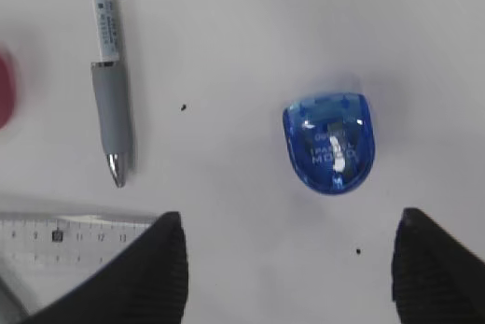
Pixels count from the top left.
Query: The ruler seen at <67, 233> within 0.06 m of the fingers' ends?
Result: no
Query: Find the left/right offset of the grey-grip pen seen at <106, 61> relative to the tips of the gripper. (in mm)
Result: Just about 75 mm left.
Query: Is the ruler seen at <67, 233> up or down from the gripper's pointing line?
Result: Go down.
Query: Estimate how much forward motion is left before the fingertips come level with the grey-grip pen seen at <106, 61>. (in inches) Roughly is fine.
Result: 4 in or so.
